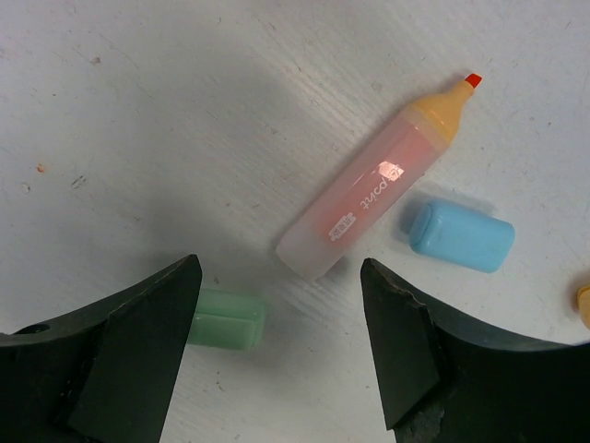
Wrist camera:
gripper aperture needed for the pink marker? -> Just about 0.9 inches.
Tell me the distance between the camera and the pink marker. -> 5.3 inches.
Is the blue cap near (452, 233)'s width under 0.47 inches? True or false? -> false
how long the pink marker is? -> close to 4.1 inches
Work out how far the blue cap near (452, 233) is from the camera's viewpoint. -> 5.7 inches or so.
